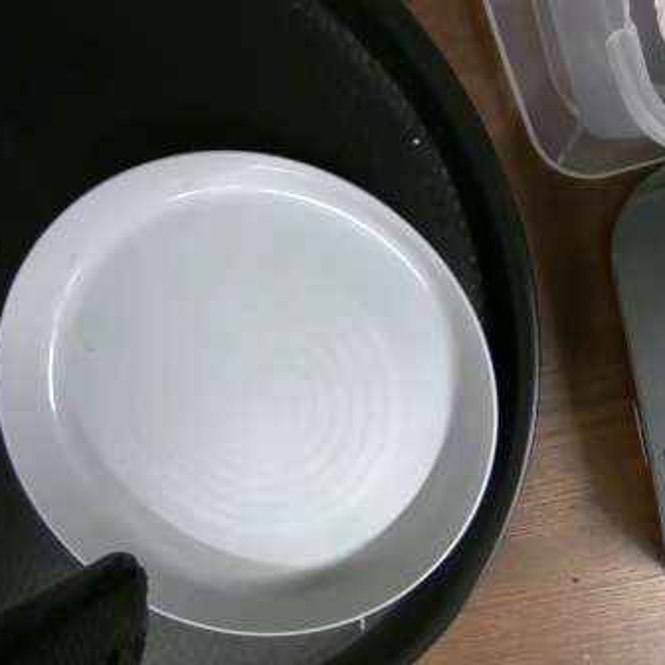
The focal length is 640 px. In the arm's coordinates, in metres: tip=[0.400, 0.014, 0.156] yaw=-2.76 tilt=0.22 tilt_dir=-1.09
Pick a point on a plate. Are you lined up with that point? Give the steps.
Plate: pixel (248, 394)
Where the gripper would land: (436, 360)
Error right in the picture ≈ -0.074 m
Error up in the picture ≈ -0.016 m
Picture right, in the arm's axes = (cos(yaw), sin(yaw)) = (cos(-2.76), sin(-2.76)) = (-0.928, -0.372)
Picture up, in the arm's axes = (-sin(yaw), cos(yaw)) = (0.372, -0.928)
Move = error right × picture right + error up × picture up = -0.074 × (-0.928, -0.372) + (-0.016) × (0.372, -0.928) = (0.063, 0.042) m
New position = tip + move = (0.400, 0.014) + (0.063, 0.042) = (0.463, 0.056) m
Length of the move = √(0.063² + 0.042²) = 0.076 m
Lined up (within 0.02 m)? 0.076 ≥ 0.02, so no
